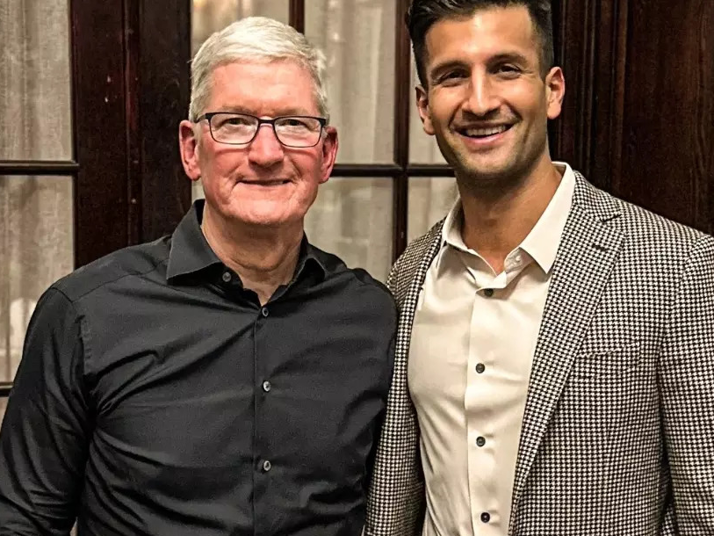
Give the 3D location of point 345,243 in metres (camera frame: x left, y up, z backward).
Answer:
(0.02, 0.05, -2.26)

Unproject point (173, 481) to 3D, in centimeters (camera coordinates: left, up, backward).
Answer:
(26, -30, -146)

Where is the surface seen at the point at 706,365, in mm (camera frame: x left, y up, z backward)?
(-516, -143, -1488)

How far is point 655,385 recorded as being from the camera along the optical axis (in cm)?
153

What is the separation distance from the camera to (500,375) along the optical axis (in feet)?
5.09

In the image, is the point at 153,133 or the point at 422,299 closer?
the point at 422,299

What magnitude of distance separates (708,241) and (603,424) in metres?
0.33

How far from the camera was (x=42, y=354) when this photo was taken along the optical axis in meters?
1.49

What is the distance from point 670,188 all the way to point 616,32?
39cm

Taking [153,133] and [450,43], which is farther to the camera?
[153,133]

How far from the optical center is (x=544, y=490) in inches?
59.4

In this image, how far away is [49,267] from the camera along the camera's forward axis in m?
2.06

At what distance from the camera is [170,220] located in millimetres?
2092

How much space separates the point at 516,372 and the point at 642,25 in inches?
43.5

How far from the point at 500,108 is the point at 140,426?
0.70 metres

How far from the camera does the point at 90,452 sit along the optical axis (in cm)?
151

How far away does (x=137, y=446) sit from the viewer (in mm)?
1465

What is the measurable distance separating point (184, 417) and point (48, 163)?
785 millimetres

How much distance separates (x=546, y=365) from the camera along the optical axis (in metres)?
1.50

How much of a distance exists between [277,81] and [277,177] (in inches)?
5.5

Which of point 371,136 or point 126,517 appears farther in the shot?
point 371,136
